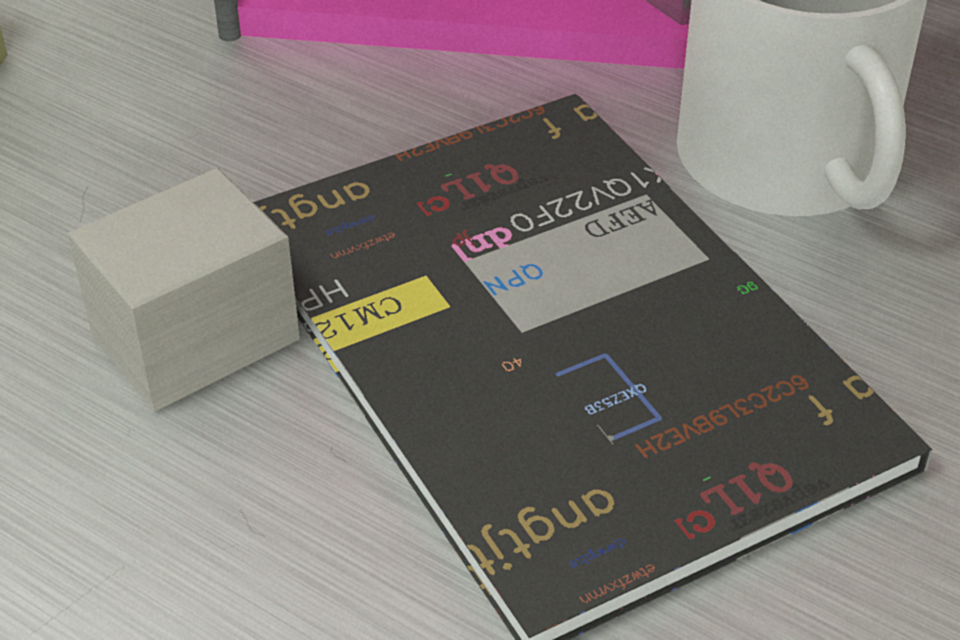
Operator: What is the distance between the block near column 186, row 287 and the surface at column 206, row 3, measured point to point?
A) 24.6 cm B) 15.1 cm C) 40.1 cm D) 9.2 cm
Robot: A)
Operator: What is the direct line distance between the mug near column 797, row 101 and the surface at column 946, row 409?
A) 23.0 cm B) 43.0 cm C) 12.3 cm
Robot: C)
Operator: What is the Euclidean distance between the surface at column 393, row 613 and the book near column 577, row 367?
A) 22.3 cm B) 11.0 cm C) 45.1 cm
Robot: B)
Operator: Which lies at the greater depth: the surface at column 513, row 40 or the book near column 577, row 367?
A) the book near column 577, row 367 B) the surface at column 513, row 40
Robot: B)
